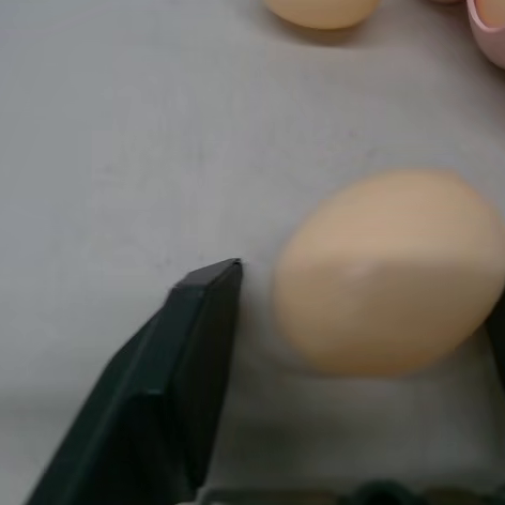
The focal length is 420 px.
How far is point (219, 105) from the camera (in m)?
0.125
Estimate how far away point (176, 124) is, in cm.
12.1
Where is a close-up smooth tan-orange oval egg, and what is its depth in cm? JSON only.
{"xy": [394, 275], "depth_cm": 7.3}
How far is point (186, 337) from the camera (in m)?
0.066
